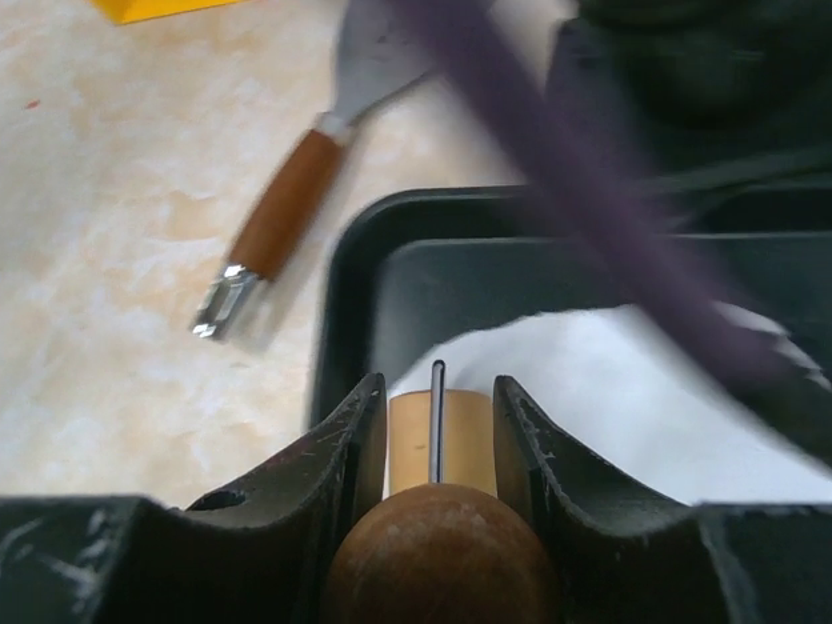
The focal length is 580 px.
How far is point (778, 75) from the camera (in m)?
0.119
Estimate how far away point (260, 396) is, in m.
0.272
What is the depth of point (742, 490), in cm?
20.8
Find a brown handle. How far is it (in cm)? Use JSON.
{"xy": [274, 231], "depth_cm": 27.0}
